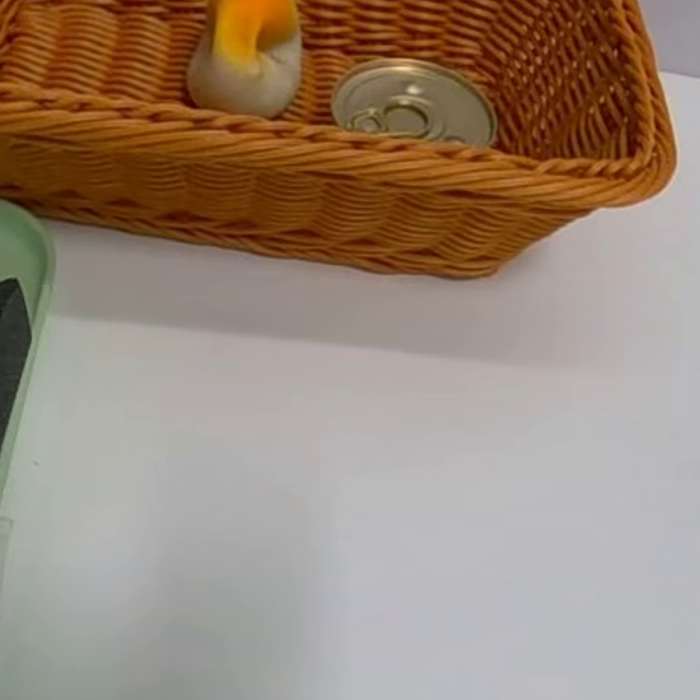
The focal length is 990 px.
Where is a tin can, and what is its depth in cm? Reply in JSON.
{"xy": [414, 99], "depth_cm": 40.0}
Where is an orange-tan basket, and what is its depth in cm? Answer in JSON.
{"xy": [275, 205], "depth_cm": 36.1}
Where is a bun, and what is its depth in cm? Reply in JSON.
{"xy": [246, 44], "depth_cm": 39.8}
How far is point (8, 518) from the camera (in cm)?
31.4
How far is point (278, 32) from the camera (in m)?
0.416
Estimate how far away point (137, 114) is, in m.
0.310
